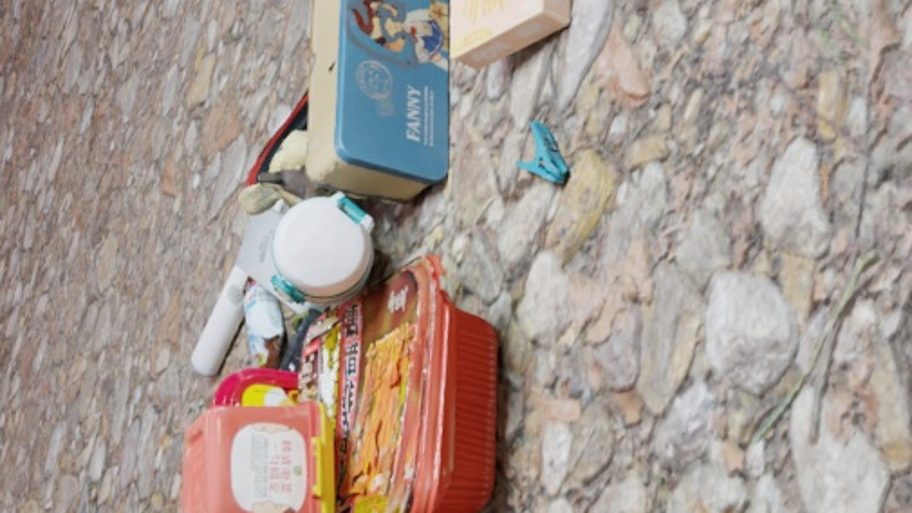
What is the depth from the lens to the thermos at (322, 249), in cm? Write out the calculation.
Opposite edges: (322, 197), (322, 305)
Actual span parallel to the image plane ~ 7.2 cm
Span in pixels = 305 - 197 = 108 px
Focal length ~ 1660 px
Distance from the camera = focal length * actual span / span in pixels = 1660 * 7.2 / 108 = 110.7 cm
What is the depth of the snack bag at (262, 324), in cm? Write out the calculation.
Opposite edges: (255, 281), (255, 365)
Actual span parallel to the image plane ~ 6.9 cm
Span in pixels = 365 - 281 = 84 px
Distance from the camera = focal length * actual span / span in pixels = 1660 * 6.9 / 84 = 136.4 cm
